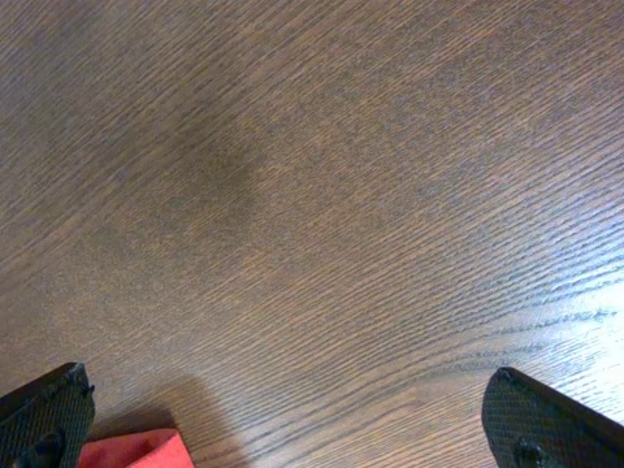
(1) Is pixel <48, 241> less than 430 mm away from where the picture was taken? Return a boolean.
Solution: true
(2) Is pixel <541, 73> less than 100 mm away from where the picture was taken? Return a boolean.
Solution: false
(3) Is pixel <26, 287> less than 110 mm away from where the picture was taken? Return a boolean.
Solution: false
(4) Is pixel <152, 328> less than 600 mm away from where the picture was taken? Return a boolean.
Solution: true
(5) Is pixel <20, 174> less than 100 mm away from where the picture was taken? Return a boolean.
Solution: false
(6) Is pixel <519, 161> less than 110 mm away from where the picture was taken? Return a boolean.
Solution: false
